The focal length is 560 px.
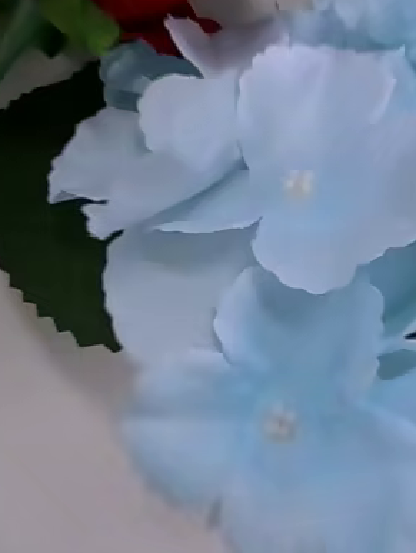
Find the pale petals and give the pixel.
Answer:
(308, 319)

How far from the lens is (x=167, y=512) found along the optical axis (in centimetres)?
18.7

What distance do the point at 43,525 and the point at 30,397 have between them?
1.72 inches

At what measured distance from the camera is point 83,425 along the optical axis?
0.177 meters

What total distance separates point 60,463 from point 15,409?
2.3 centimetres

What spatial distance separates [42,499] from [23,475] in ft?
0.034

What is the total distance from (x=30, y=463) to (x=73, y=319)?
0.166 feet

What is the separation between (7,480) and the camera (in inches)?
6.89

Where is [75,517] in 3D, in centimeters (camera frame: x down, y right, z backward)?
(7.9, -4.3, -18.1)

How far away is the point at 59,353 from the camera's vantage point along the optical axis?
6.76 inches

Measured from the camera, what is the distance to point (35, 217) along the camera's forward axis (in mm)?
159

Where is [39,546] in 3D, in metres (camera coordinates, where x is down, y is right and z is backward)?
(0.089, -0.055, -0.181)

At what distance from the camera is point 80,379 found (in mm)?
174

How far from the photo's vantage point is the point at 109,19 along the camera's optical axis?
114 millimetres

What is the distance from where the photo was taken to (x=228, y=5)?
0.164 m
